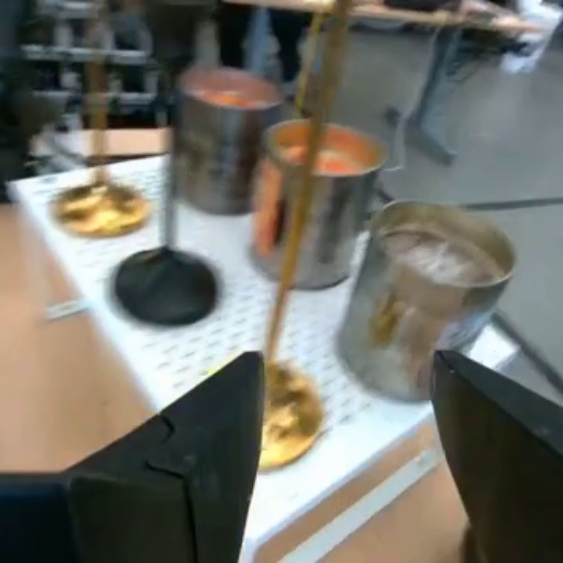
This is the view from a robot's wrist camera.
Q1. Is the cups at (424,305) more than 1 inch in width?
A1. Yes.

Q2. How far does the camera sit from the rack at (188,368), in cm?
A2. Roughly 27.3 centimetres.

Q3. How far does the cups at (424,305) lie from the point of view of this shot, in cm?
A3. The camera is 24.0 centimetres from the cups at (424,305).

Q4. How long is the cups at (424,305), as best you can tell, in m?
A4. Estimated 0.112 metres.

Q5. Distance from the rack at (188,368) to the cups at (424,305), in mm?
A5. My estimate is 129 millimetres.

